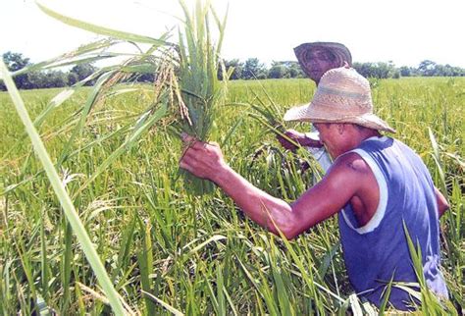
**Question:** I need the width of the man wearing straw hat at pixel <350, 190>.
A. 1.5 feet B. 3.3 feet C. 7.2 feet D. 15.5 feet
**Answer:** A

**Question:** From where this photo was taken, how far away is the man wearing straw hat at pixel <350, 190>?
A. 5.3 feet B. 8.8 feet
**Answer:** B

**Question:** How far from the camera would you say the wide-brim straw hat at pixel <340, 101> is?
A. 9.3 feet B. 19.4 feet
**Answer:** A

